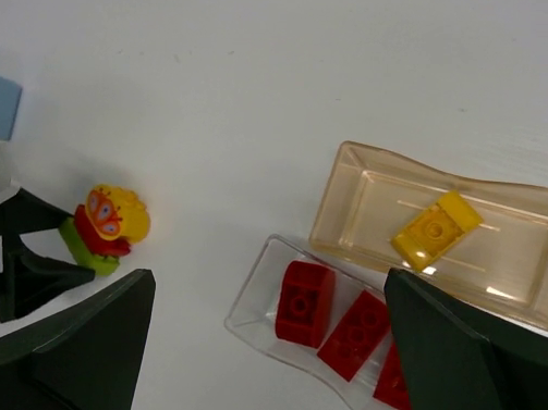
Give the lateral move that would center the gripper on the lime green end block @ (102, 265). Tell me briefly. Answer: 16.8 cm to the left or so.
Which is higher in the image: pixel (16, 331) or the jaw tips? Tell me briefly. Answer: In the image, the jaw tips appear higher than pixel (16, 331).
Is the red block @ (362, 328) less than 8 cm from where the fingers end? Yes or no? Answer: No
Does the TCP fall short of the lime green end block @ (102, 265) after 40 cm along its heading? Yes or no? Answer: No
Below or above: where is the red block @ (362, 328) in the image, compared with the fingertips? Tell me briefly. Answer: In the image, the red block @ (362, 328) is below the fingertips.
